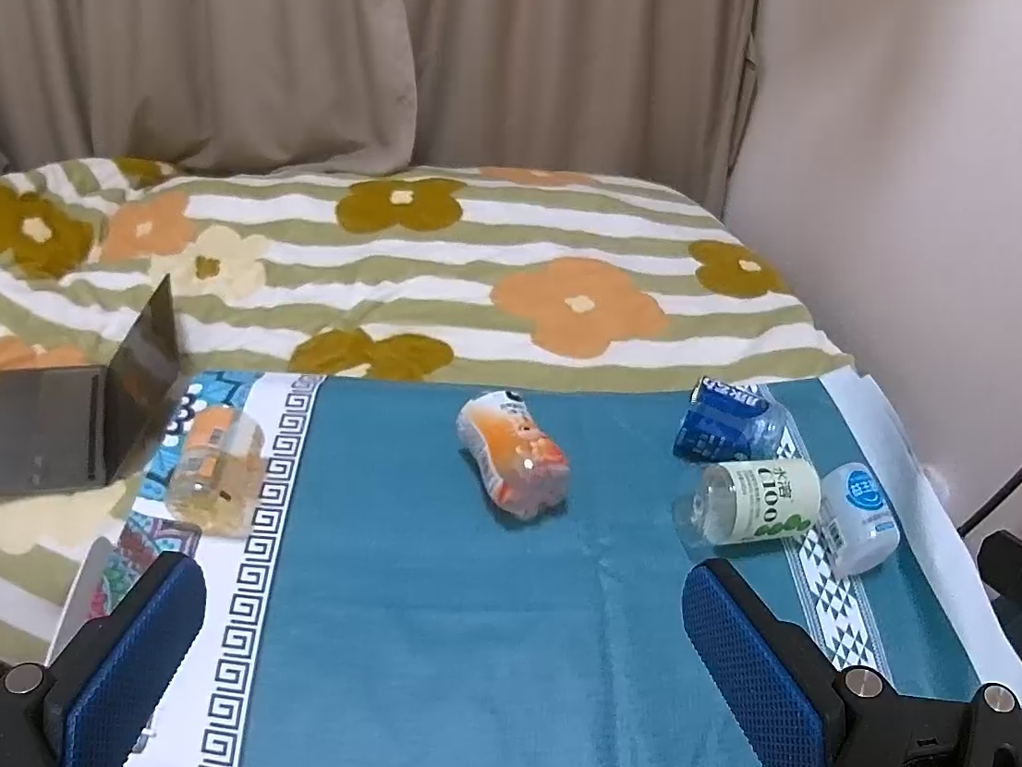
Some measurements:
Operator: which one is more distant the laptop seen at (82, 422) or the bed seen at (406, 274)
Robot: the bed
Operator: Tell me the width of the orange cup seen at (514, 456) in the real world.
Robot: 5.5 centimetres
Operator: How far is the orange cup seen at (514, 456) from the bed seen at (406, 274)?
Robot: 64.8 centimetres
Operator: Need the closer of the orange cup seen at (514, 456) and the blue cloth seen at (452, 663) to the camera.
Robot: the blue cloth
